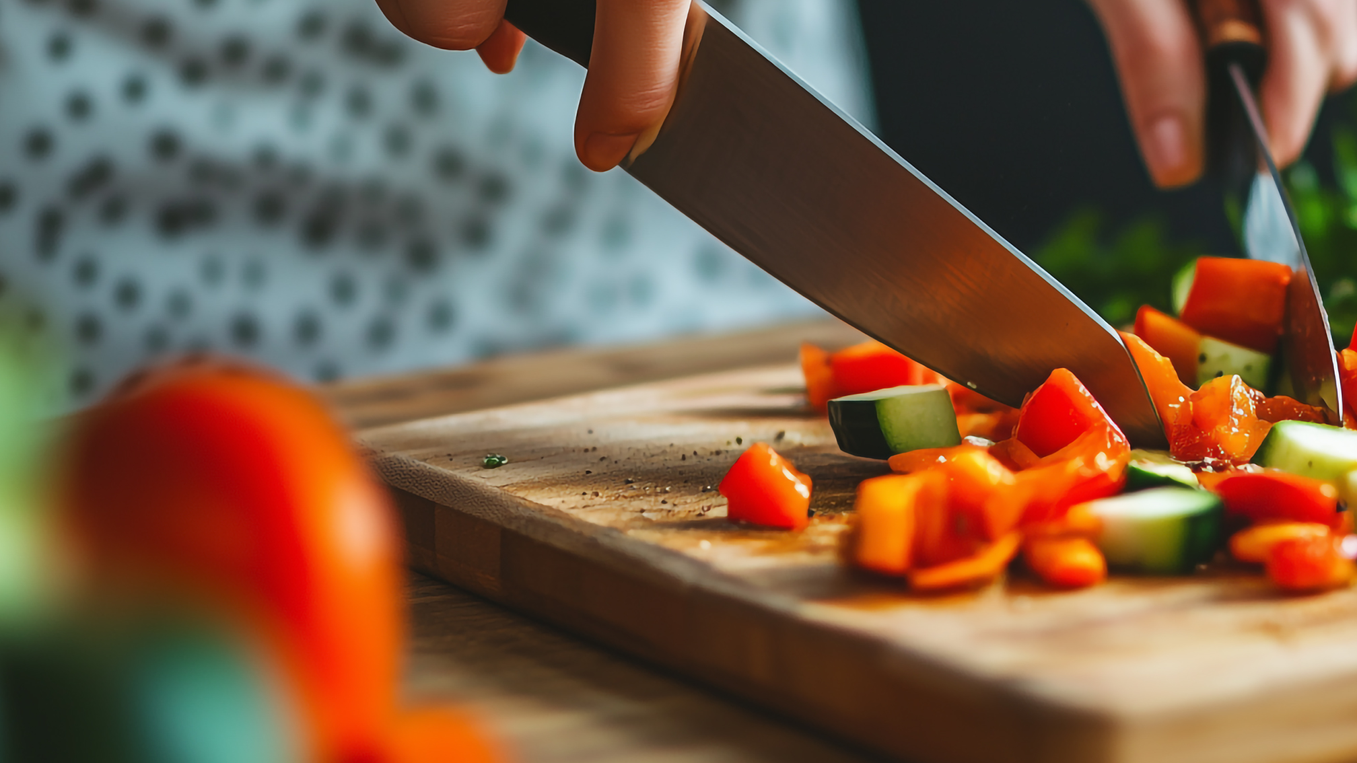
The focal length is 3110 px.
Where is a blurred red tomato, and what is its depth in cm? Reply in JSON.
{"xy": [251, 531], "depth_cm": 50.1}
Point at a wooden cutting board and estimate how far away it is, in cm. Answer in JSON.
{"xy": [1244, 642], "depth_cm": 63.3}
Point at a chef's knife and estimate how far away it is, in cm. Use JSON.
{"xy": [823, 192], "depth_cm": 75.7}
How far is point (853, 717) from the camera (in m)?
0.636
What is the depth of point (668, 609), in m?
0.669
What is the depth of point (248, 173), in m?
0.996
